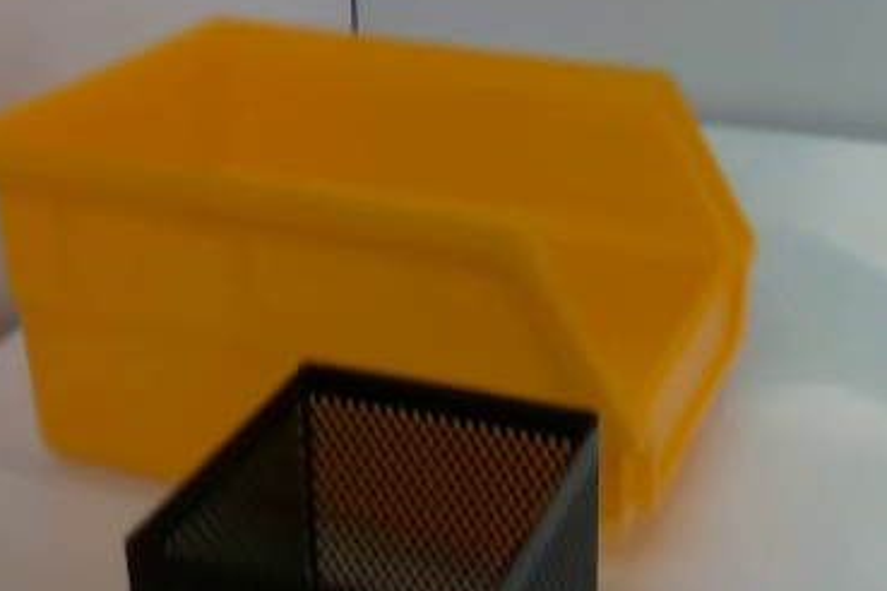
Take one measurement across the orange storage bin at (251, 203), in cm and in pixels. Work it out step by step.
True size ≈ 23.8 cm
Edge pixels: (1, 227), (742, 307)
Apparent size = √((742 − 1)² + (307 − 227)²) = 745 px
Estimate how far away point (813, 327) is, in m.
0.583
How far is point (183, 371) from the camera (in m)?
0.447
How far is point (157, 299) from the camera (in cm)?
43.9
